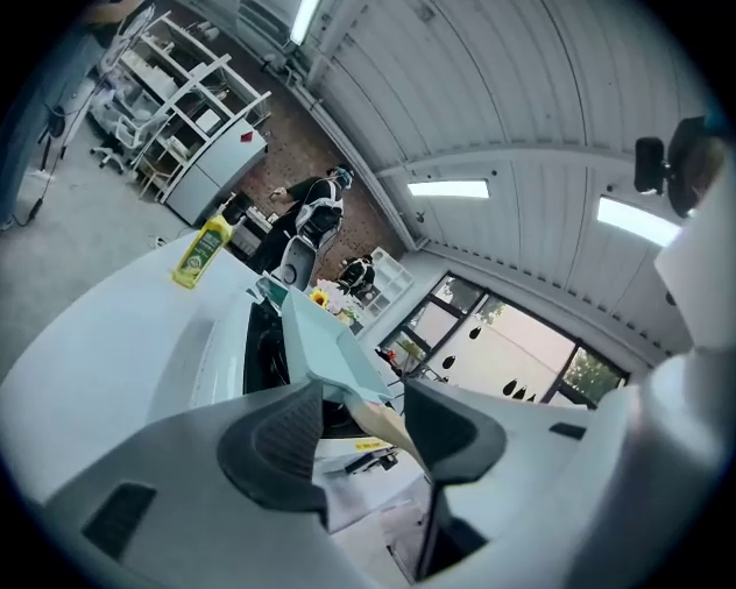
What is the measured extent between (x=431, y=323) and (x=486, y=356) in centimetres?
116.1

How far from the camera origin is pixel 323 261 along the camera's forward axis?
3438 millimetres

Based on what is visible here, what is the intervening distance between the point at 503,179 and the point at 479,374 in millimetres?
2672

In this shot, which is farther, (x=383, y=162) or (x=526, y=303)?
(x=383, y=162)

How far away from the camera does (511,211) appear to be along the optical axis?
171.6cm

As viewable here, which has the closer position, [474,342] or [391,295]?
[474,342]

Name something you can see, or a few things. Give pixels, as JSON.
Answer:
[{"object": "handle", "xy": [380, 423]}]

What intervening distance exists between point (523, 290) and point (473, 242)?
1180mm

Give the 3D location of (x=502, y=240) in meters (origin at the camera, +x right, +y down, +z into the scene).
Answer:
(2.011, -0.813, 2.205)

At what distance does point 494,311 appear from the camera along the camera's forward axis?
2681 mm

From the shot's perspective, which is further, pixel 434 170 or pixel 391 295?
pixel 391 295

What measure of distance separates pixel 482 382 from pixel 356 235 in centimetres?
346.8

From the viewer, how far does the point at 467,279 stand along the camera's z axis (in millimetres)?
3221

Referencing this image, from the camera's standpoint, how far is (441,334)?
3.022 meters

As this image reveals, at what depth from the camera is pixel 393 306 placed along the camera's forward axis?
11.794 feet

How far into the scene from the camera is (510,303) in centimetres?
255.0

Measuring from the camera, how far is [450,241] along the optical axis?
10.942ft

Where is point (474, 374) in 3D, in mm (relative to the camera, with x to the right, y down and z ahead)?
(1657, 1241, 2359)
